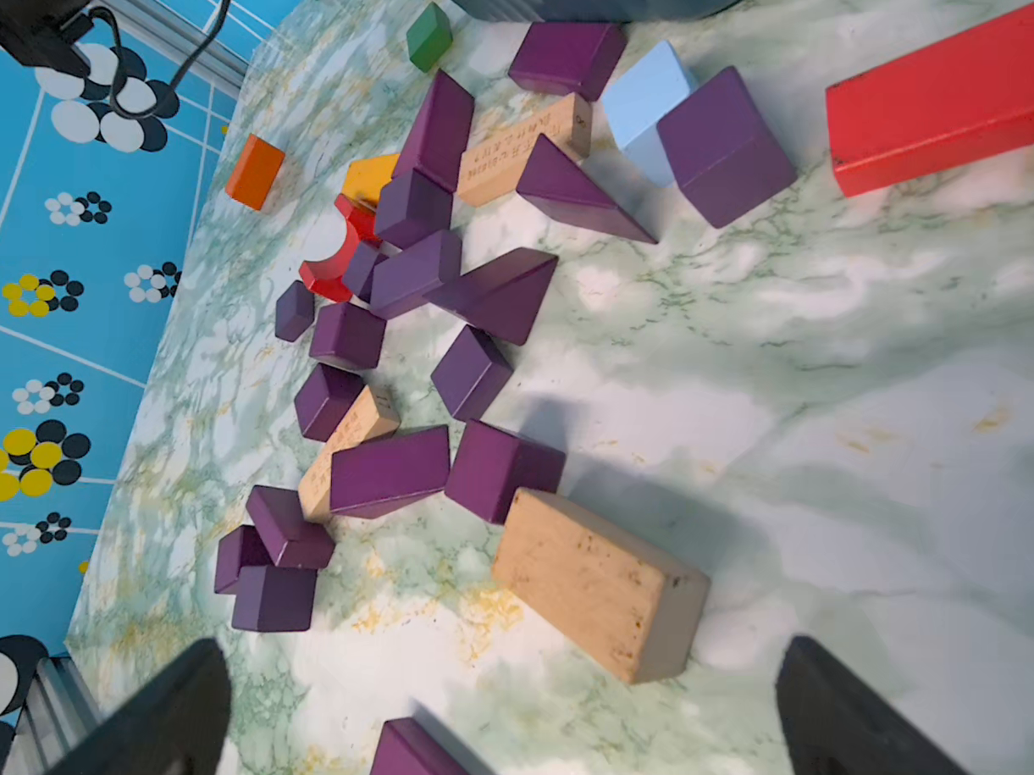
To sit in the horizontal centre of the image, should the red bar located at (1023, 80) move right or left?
Left
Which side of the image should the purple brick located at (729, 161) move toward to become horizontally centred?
Left
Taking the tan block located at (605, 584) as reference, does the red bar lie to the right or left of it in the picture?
Right
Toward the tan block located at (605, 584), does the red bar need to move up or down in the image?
Down
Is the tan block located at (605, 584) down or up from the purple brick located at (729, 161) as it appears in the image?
Down
